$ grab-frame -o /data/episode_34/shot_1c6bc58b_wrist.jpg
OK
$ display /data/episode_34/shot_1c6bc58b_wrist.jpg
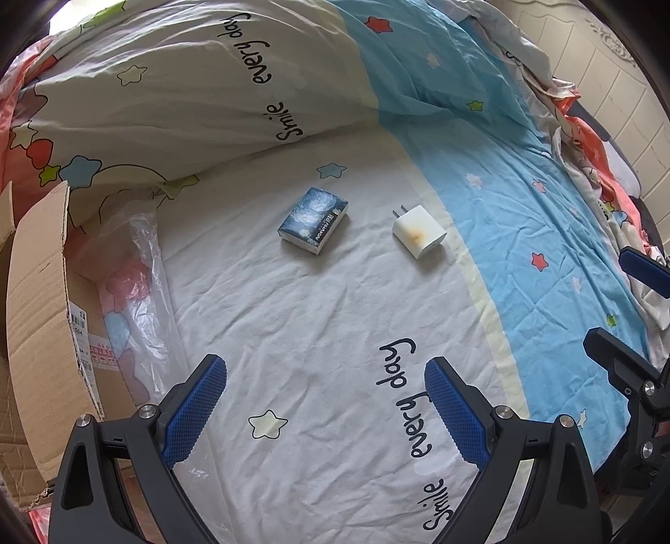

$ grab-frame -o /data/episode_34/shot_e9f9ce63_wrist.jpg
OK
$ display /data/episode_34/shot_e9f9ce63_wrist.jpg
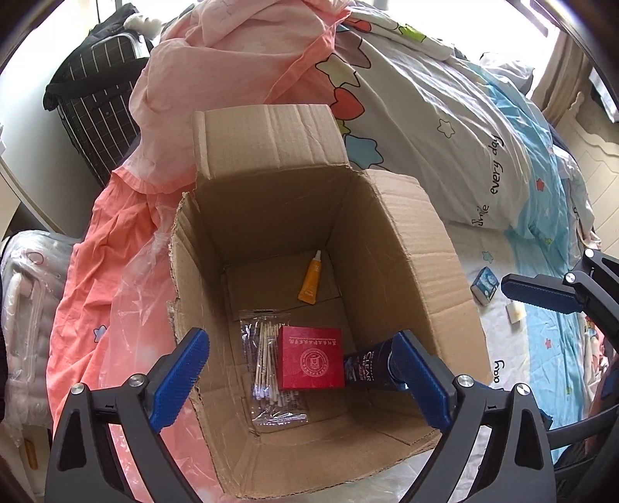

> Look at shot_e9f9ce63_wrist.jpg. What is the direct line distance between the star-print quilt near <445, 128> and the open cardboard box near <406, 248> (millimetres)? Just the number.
247
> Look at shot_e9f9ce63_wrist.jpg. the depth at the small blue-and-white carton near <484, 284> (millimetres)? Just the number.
329
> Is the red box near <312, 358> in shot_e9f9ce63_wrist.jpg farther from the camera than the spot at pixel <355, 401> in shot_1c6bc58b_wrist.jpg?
Yes.
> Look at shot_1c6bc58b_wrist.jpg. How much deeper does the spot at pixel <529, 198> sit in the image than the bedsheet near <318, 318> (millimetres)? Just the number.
58
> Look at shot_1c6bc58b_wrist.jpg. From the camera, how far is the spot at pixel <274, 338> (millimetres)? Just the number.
226
